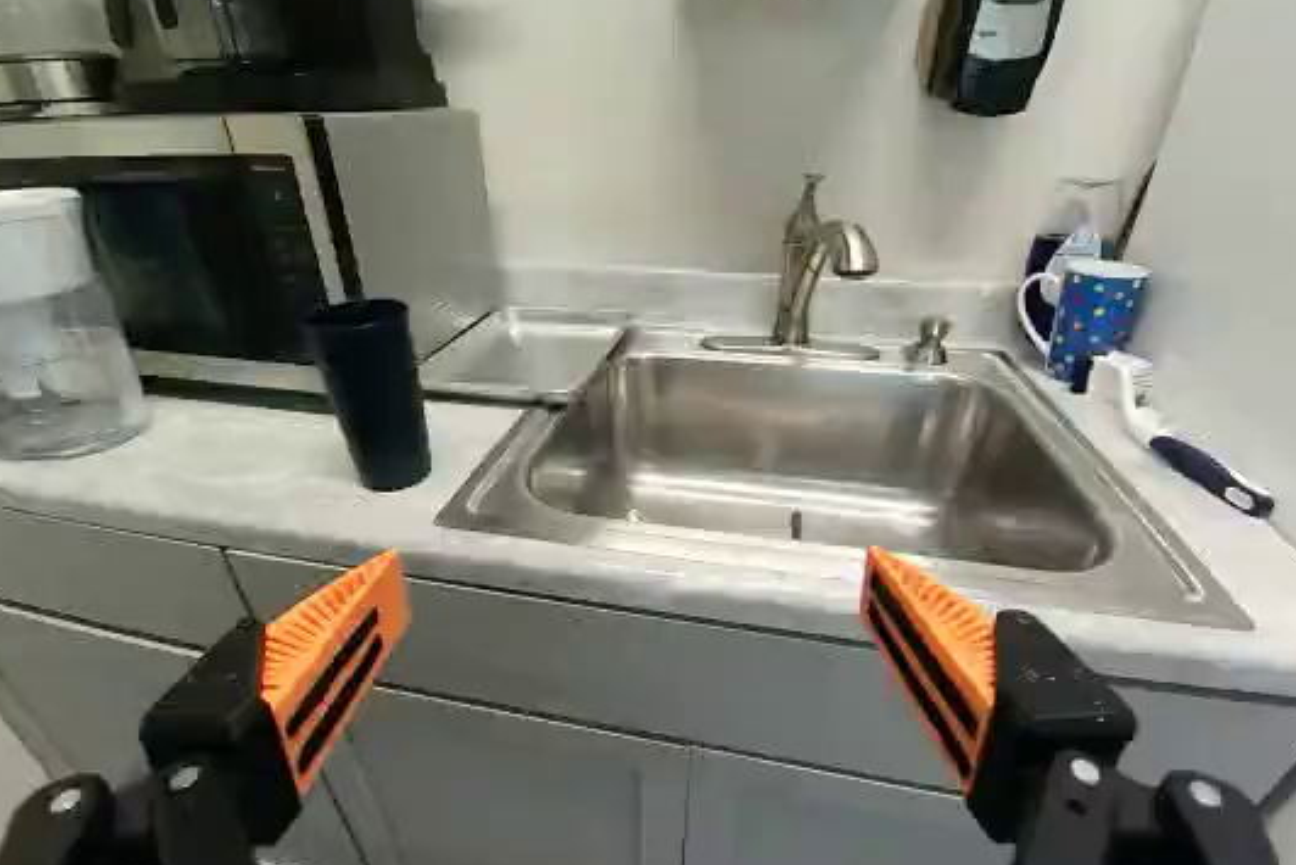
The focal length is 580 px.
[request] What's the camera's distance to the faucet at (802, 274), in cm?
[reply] 77.7
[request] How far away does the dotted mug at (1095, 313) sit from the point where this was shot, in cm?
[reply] 69.7
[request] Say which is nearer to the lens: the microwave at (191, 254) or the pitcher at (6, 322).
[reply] pitcher
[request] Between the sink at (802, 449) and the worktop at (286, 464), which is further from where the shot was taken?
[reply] sink
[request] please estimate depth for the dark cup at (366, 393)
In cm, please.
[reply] 50.8
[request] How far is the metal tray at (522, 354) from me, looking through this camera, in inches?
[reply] 34.1
